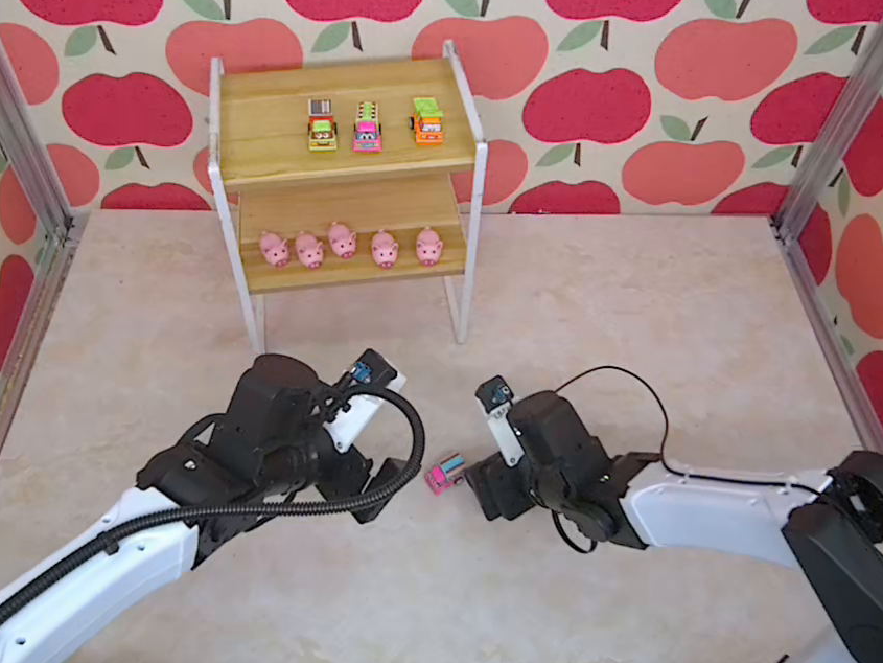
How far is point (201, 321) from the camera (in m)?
1.106
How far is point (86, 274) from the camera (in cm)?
117.1
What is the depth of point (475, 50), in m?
1.050
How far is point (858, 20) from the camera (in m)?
1.015
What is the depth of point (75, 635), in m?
0.484
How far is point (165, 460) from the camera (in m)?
0.595
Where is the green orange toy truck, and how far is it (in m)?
(426, 123), 0.831 m
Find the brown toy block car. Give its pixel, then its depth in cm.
(323, 129), 82.5 cm
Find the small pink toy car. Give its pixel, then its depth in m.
(368, 139), 0.821 m
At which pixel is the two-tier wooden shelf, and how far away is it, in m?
(327, 180), 0.816 m
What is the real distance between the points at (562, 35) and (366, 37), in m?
0.268
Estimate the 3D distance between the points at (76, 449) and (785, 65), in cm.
109.0
